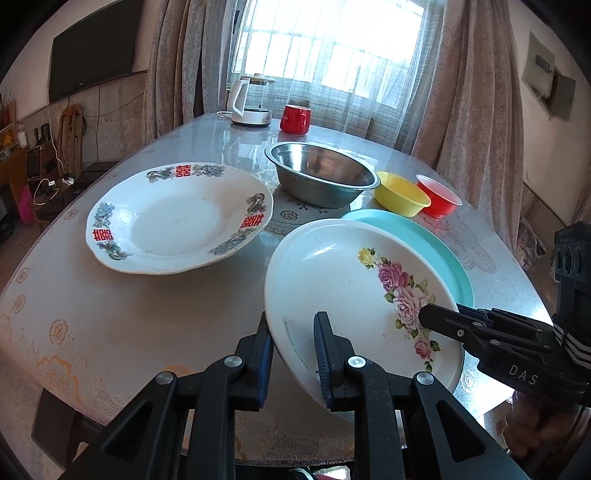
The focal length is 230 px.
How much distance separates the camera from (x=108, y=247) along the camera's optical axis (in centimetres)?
14.5

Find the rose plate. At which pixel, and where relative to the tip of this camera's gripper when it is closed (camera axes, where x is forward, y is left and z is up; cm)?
(354, 295), offset (2.8, -4.4, 0.8)

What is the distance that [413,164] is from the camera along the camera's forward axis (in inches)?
28.52

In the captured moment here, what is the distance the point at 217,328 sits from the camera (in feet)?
0.51

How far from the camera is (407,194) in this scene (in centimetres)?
38.5

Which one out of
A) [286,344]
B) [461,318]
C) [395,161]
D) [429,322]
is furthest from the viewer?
[395,161]

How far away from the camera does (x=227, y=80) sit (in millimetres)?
825

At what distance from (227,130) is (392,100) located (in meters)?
0.93

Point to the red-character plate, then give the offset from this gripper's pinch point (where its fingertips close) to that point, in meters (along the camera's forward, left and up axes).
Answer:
[177, 218], offset (0.091, 0.127, 0.078)

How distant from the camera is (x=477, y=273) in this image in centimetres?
28.7

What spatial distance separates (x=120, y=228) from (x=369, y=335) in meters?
0.24

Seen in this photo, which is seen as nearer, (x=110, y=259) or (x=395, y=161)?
(x=110, y=259)

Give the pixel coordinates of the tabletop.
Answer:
[129,332]

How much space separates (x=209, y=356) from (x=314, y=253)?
105mm

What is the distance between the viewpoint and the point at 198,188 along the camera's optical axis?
0.26 meters

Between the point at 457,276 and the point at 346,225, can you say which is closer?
the point at 346,225

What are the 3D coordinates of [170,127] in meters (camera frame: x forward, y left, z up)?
(0.956, 0.675, 0.713)

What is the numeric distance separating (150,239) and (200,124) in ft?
1.91

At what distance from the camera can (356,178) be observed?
347 millimetres

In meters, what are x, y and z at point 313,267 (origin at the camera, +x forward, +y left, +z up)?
(0.158, -0.013, -0.006)
